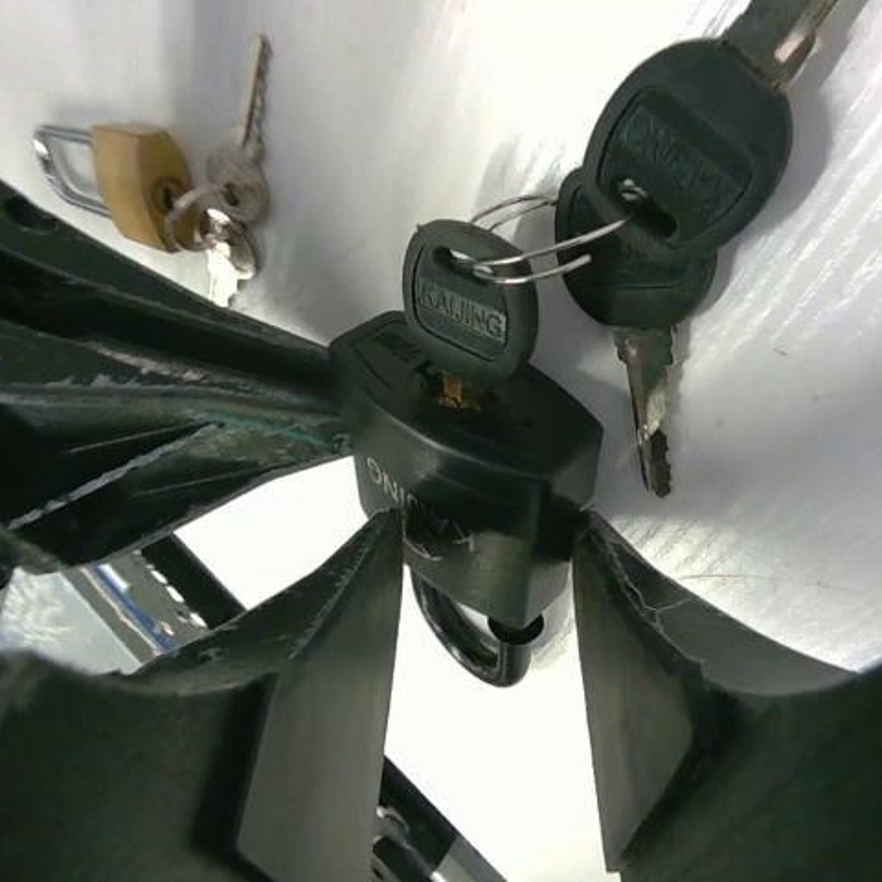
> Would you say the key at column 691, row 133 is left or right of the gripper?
right
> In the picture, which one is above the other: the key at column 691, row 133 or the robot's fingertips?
the key at column 691, row 133
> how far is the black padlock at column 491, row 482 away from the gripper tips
2.1cm
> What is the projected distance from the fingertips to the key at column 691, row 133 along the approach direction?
1.6cm
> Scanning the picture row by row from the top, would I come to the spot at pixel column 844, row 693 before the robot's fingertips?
no
